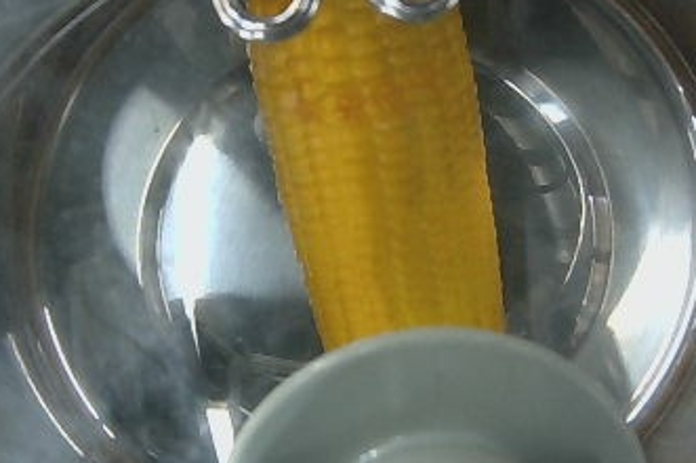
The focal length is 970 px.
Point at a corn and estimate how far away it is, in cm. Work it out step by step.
Pixel: (366, 97)
Endpoints: (273, 163), (481, 129)
Size in pixels = √((481 - 273)² + (163 - 129)²) = 211 px
Actual size ≈ 4.9 cm
Distance from the camera = focal length × actual size / size in pixels = 970 × 4.9 / 211 = 22.5 cm
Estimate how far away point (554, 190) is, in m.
0.274
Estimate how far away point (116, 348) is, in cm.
24.7
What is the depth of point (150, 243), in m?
0.250
